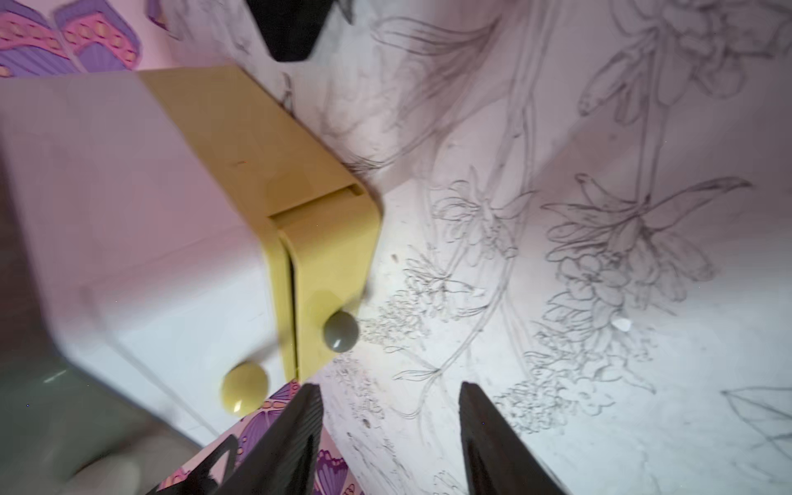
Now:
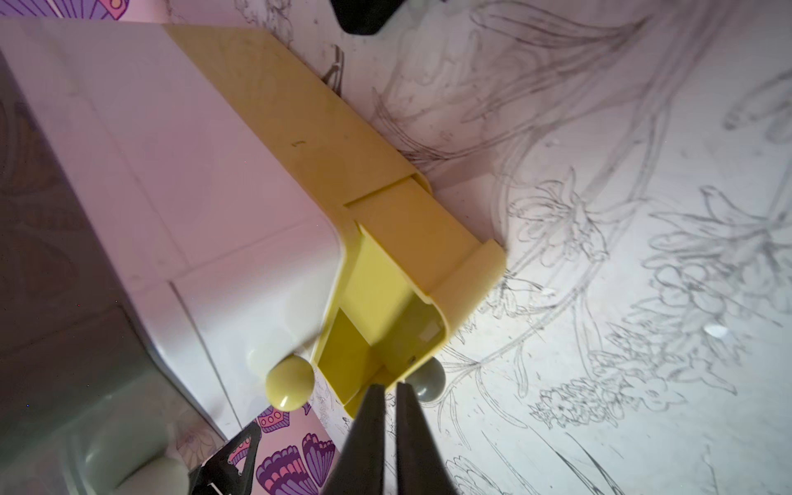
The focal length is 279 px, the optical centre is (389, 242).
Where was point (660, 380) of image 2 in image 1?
[587, 380]
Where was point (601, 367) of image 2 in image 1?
[536, 369]
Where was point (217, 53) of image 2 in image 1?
[182, 90]
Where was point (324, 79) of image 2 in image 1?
[282, 104]
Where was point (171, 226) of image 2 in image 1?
[99, 241]
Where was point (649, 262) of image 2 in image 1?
[551, 255]
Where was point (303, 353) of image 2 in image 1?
[263, 362]
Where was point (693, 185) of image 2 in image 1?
[568, 174]
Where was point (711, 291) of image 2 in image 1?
[608, 281]
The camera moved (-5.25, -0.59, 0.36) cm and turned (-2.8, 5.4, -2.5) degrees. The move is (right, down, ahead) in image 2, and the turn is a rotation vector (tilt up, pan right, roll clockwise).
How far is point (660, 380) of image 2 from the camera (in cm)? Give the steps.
Match in image 1: (587, 380)
Lens distortion: small, but non-square pixels can throw off triangulation
Depth by eye ≈ 12.9 cm
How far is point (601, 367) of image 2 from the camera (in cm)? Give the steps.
Match in image 1: (536, 369)
Lens distortion: small, but non-square pixels can throw off triangulation
Depth by eye ≈ 14.5 cm
